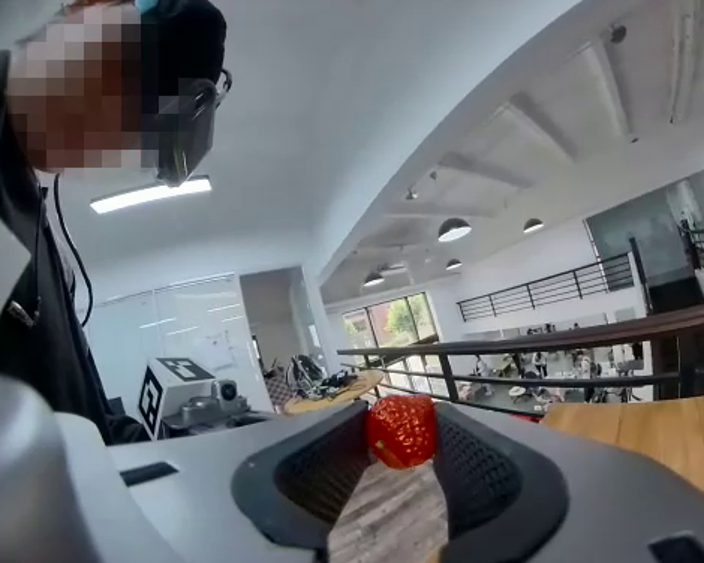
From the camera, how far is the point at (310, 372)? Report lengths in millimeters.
Approx. 1896 mm.
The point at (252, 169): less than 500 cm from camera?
Yes.
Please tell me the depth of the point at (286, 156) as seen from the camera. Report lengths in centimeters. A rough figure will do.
Approx. 255 cm.
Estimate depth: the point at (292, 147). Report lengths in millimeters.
Approx. 2451 mm.
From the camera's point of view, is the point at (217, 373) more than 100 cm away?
Yes.
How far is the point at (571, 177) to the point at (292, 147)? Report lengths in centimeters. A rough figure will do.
Approx. 522 cm.
